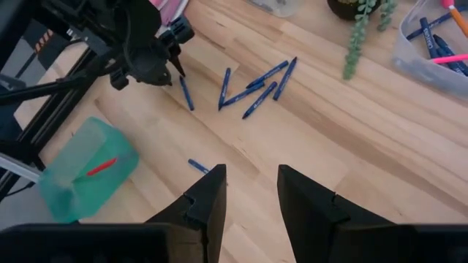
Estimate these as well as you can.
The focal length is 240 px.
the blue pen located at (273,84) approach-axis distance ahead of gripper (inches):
13.0
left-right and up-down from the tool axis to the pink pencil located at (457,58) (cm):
right 29.0; up 3.9
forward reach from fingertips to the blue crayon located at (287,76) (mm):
333
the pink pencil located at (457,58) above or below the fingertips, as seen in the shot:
above
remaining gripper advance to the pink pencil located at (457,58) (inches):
9.2
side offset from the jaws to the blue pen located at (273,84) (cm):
right 6.3
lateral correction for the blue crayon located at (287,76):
right
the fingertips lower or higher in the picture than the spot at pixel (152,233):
higher
